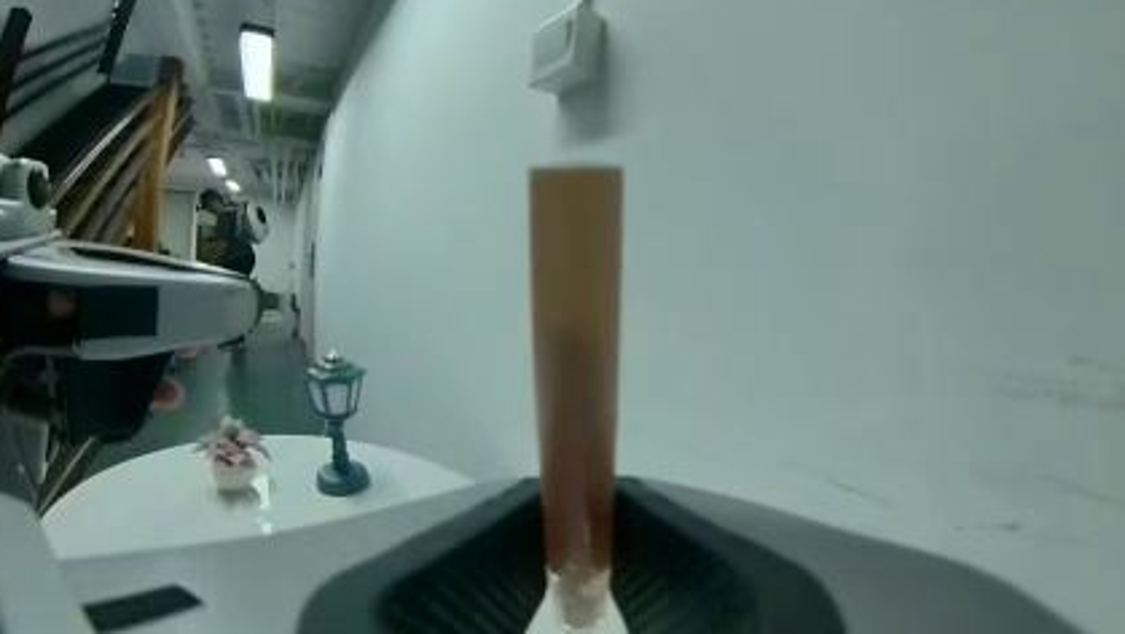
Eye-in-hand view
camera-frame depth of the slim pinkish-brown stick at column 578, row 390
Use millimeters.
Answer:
Roughly 77 millimeters
